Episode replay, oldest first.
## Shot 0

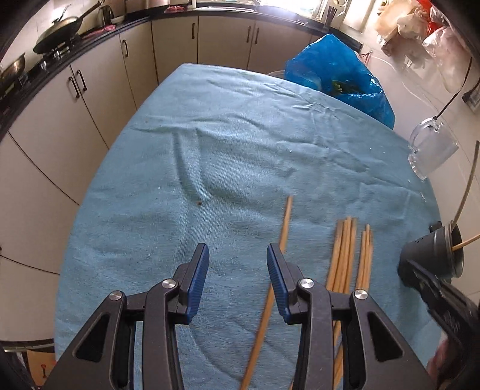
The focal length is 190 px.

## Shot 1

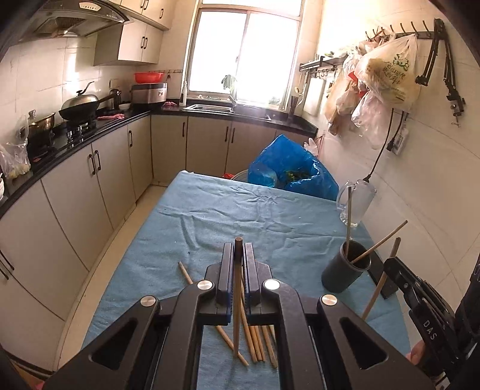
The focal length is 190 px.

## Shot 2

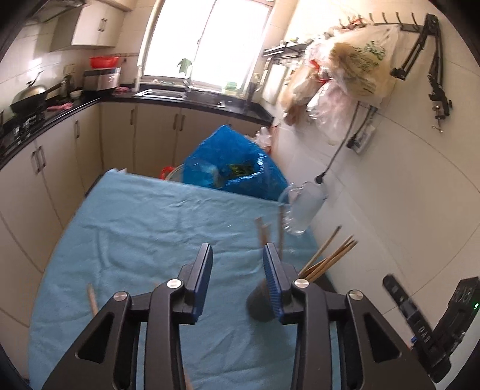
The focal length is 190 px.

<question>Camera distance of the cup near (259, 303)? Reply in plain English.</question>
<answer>As far as I can tell, the cup near (259, 303) is 28.0 centimetres from the camera.</answer>
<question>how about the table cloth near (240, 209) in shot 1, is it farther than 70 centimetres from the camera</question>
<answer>No</answer>
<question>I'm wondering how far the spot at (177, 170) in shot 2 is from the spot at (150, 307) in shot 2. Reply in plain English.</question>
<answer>The Euclidean distance from the spot at (150, 307) in shot 2 to the spot at (177, 170) in shot 2 measures 86.2 centimetres.</answer>
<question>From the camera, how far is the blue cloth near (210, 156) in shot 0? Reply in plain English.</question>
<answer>From where the picture was taken, the blue cloth near (210, 156) in shot 0 is about 21.5 centimetres away.</answer>
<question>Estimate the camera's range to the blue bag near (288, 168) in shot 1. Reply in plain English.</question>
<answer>Relative to the camera, the blue bag near (288, 168) in shot 1 sits at a depth of 91.2 centimetres.</answer>
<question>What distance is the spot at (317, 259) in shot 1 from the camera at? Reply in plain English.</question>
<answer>The picture puts the spot at (317, 259) in shot 1 at a depth of 41.9 centimetres.</answer>
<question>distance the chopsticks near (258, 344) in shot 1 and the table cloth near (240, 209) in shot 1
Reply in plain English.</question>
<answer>Going straight from the chopsticks near (258, 344) in shot 1 to the table cloth near (240, 209) in shot 1 covers 36.4 centimetres.</answer>
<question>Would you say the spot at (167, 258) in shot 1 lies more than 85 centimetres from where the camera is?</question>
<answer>No</answer>
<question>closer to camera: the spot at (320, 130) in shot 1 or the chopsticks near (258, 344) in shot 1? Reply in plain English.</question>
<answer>For the spot at (320, 130) in shot 1 versus the chopsticks near (258, 344) in shot 1, closer to the camera is the chopsticks near (258, 344) in shot 1.</answer>
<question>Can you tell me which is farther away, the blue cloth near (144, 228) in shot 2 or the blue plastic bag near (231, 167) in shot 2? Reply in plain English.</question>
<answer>When the blue cloth near (144, 228) in shot 2 and the blue plastic bag near (231, 167) in shot 2 are compared by camera distance, the farther is the blue plastic bag.</answer>
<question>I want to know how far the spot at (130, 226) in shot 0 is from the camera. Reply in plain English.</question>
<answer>The distance from the camera to the spot at (130, 226) in shot 0 comes out to 16.4 centimetres.</answer>
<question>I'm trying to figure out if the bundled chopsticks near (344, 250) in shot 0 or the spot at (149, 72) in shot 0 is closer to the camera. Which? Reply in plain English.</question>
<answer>Between the spot at (149, 72) in shot 0 and the bundled chopsticks near (344, 250) in shot 0, the nearer to the camera turns out to be the bundled chopsticks near (344, 250) in shot 0.</answer>
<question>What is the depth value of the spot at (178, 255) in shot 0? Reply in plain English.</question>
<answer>The distance from the camera to the spot at (178, 255) in shot 0 comes out to 16.1 centimetres.</answer>
